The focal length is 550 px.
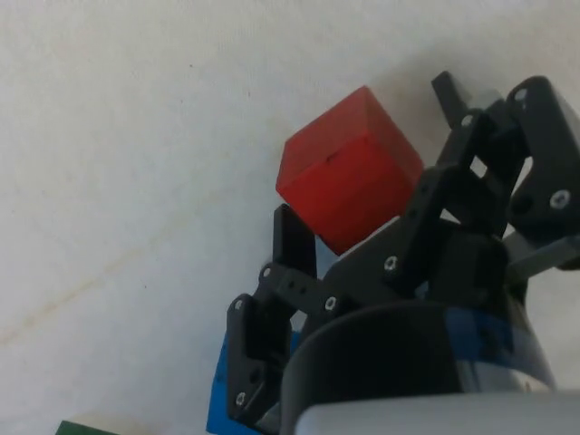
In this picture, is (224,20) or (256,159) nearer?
(224,20)

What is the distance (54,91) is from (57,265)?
114mm

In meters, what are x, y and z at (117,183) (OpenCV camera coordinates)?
(-0.095, -0.024, 0.300)

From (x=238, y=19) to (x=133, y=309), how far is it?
196 millimetres

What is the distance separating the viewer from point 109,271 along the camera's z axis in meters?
0.337

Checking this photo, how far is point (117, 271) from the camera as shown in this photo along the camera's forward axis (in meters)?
0.336

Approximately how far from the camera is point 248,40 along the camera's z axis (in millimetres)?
250

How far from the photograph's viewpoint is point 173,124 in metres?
0.277

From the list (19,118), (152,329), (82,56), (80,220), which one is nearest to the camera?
(82,56)

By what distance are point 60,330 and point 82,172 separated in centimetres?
12.9

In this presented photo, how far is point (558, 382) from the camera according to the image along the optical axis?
0.357 metres

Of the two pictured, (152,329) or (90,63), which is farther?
(152,329)

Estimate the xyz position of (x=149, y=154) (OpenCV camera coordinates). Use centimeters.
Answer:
(-7.5, -3.8, 28.8)

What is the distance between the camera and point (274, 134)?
27.5cm

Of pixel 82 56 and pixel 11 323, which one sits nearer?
pixel 82 56

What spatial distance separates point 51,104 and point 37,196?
0.059 m

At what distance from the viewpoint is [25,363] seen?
393 millimetres

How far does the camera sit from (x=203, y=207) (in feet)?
0.996

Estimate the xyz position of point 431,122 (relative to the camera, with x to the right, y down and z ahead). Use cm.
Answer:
(6.7, -5.0, 26.4)

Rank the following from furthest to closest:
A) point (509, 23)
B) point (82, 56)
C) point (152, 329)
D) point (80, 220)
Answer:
point (152, 329)
point (80, 220)
point (82, 56)
point (509, 23)

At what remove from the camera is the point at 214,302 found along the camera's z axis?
1.127 ft

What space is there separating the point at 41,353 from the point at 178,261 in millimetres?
138

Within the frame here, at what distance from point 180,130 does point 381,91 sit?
0.331 ft
